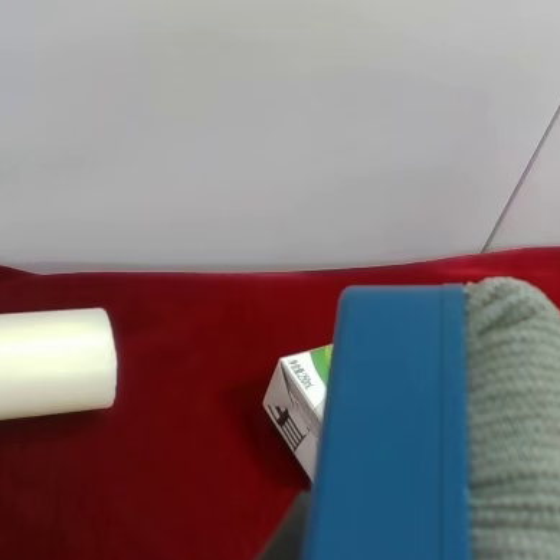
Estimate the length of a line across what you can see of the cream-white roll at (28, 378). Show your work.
Real span ≈ 4.9 cm
Edge pixels: (24, 312), (31, 417)
Apparent span = √((31 - 24)² + (417 - 312)²) = 105 px
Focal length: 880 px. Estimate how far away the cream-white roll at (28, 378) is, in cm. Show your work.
Depth = focal length · real span / apparent span = 880 · 4.9 / 105 = 41.1 cm
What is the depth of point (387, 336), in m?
0.099
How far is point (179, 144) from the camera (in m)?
0.490
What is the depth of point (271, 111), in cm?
49.7
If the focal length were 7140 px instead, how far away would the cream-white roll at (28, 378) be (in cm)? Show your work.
Depth = focal length · real span / apparent span = 7140 · 4.9 / 105 = 333.2 cm
